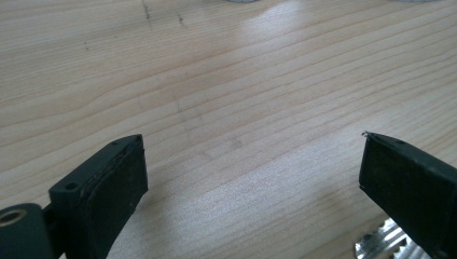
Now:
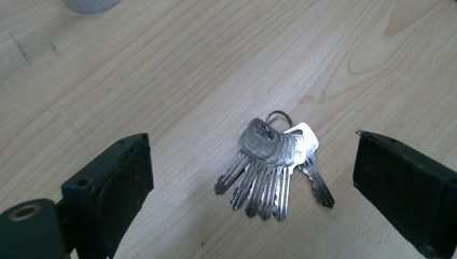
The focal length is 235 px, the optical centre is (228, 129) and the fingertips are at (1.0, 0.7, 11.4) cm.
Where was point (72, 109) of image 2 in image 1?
[182, 84]
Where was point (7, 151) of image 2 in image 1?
[92, 104]
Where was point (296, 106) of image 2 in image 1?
out of view
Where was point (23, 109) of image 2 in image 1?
[127, 66]
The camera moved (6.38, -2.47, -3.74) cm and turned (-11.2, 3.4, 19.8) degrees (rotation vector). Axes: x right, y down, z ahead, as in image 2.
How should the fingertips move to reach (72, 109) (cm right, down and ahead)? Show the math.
Match in image 1: (182, 84)
Lens distortion: small
Without the rotation = (182, 84) rotated by (11.2, -3.4, -19.8) degrees = (143, 56)
Shift in x = 143 - 72 = 71 px
Pixels from centre = 143 - 228 = -85 px
Depth = (focal length · move right - pixels from centre · move ahead) / shift = (235 · 6.38 - (-85) · (-3.74)) / 71 = (1499.3 - 317.9) / 71 = 1181.4 / 71 = 16.6 cm
Right of the camera = (x - centre x) · depth / focal length = (72 - 228) · 16.6 / 235 = -11.0 cm
Down from the camera = (y - centre y) · depth / focal length = (109 - 129) · 16.6 / 235 = -1.4 cm
From the fingertips = (right, down, depth) - fingertips = (-11.0, -1.4, 16.6) - (1.0, 0.7, 11.4) = (-12.0, -2.1, 5.2) cm
Would the fingertips close on that exact spot? no
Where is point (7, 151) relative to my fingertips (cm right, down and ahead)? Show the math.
Match in image 1: (92, 104)
Lens distortion: small
Without the rotation = (92, 104) rotated by (11.2, -3.4, -19.8) degrees = (61, 109)
Shift in x = 61 - 7 = 54 px
Pixels from centre = 61 - 228 = -167 px
Depth = (focal length · move right - pixels from centre · move ahead) / shift = (235 · 6.38 - (-167) · (-3.74)) / 54 = (1499.3 - 624.58) / 54 = 874.72 / 54 = 16.2 cm
Right of the camera ≈ -15.5 cm
Down from the camera ≈ 1.5 cm
From the fingertips = (right, down, depth) - fingertips = (-15.5, 1.5, 16.2) - (1.0, 0.7, 11.4) = (-16.5, 0.8, 4.8) cm
Would the fingertips close on that exact spot? no
